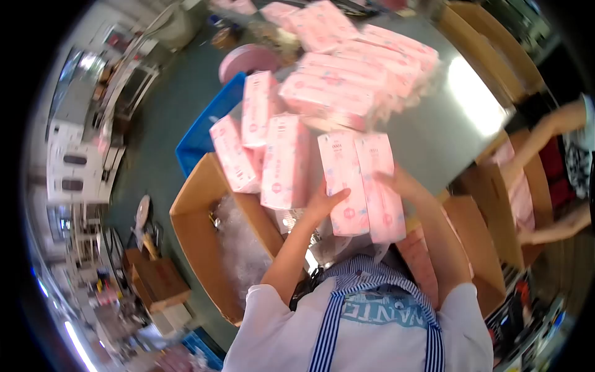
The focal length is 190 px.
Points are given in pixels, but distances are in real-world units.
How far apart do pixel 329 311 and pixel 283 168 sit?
1.163 ft

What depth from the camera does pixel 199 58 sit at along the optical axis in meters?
1.653

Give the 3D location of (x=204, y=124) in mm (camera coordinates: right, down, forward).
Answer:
(-775, -482, 1115)

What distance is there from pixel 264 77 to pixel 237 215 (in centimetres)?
60.6

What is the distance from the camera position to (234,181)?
51.0 centimetres

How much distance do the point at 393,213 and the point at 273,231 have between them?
351mm

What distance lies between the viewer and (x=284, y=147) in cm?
48.2

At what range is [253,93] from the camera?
1.663 feet

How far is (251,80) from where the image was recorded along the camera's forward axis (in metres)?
0.513

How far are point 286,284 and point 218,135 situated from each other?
18.74 inches

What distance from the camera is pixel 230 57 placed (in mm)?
1064

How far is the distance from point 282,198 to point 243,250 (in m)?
0.445

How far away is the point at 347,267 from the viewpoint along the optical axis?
0.479m

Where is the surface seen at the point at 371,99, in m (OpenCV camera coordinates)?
(0.149, -0.246, 0.443)

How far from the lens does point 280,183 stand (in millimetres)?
481

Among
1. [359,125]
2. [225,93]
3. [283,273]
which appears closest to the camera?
[283,273]

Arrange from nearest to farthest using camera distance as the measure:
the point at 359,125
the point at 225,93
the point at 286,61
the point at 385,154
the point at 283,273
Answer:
the point at 283,273, the point at 385,154, the point at 359,125, the point at 286,61, the point at 225,93

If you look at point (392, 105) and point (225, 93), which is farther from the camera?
point (225, 93)

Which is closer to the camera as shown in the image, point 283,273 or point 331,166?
point 283,273

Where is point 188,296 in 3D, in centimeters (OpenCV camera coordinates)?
(-159.5, 129.1, 174.7)

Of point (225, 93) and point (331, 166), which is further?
point (225, 93)

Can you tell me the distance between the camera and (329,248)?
0.575 meters

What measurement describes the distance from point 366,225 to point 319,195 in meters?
0.130
